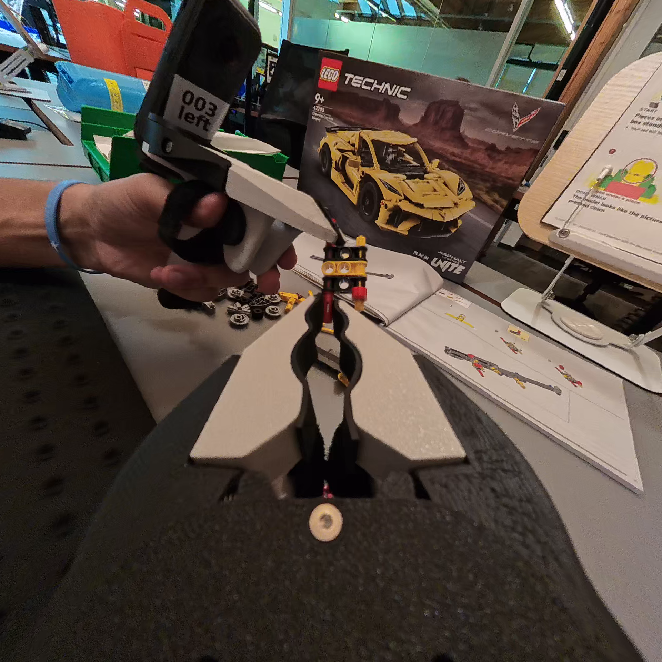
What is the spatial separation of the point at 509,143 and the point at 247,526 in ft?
1.73

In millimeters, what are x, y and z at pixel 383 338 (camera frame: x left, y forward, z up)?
(-20, 105, -3)

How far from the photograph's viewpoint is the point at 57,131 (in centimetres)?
67.5

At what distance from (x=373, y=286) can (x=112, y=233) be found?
29.9cm

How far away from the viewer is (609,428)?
0.29m

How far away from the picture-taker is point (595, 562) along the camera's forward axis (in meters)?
0.19

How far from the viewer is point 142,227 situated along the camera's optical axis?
19.0 centimetres

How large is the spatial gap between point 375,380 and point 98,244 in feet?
0.79

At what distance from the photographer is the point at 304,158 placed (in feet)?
1.80

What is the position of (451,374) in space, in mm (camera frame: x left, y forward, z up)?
(-132, 304, -48)

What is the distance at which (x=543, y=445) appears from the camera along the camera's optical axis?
25.6cm

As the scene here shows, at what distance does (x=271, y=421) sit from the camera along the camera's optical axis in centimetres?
7.3

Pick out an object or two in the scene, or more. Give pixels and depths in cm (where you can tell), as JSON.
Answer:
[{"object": "card stand", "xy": [591, 179], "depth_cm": 36.1}, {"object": "red axle", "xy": [328, 304]}, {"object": "green bin", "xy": [107, 150]}, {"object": "open instruction booklet", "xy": [501, 358], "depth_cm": 34.4}]

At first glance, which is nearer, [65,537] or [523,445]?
[65,537]

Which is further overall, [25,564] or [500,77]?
[500,77]

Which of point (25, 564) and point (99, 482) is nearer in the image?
point (25, 564)

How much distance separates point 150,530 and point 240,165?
0.16m

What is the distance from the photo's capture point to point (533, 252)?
3311 millimetres
